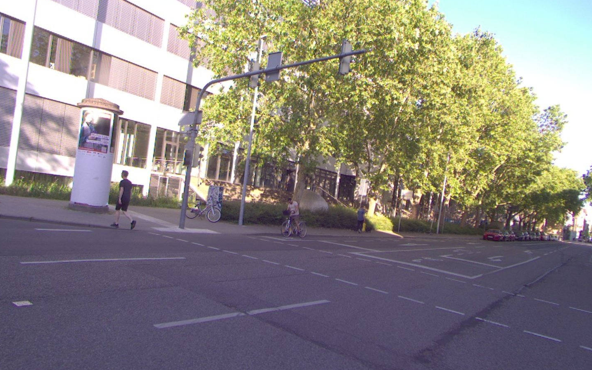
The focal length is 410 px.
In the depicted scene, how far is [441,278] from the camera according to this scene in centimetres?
1092

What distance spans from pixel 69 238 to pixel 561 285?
48.2 ft

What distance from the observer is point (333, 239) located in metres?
19.9

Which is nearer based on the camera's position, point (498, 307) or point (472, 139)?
point (498, 307)

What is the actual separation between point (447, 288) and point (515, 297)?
1.66 m

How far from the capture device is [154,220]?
15.8 meters

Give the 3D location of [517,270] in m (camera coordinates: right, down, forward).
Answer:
(8.70, 3.24, 16.30)

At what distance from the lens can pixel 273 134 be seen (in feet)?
80.1

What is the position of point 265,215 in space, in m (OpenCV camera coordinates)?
(-1.57, 1.52, 20.68)

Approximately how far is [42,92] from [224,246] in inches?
740

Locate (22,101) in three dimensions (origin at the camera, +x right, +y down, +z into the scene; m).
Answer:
(-13.16, -3.87, 19.26)

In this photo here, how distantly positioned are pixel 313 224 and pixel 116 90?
1569 centimetres

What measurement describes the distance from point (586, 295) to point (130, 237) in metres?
13.2

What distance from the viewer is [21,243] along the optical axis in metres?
7.72

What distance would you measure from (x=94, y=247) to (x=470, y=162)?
39936mm

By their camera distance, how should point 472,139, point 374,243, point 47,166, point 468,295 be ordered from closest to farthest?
1. point 468,295
2. point 374,243
3. point 47,166
4. point 472,139

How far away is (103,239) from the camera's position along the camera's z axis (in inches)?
384

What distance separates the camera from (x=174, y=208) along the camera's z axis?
21986 millimetres

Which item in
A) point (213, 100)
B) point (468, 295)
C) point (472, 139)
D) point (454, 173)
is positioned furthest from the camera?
point (454, 173)

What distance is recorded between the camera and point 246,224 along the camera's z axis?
19321 mm

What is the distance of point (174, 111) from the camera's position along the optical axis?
101ft

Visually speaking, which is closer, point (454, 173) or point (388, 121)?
point (388, 121)

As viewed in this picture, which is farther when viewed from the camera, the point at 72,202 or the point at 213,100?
the point at 213,100
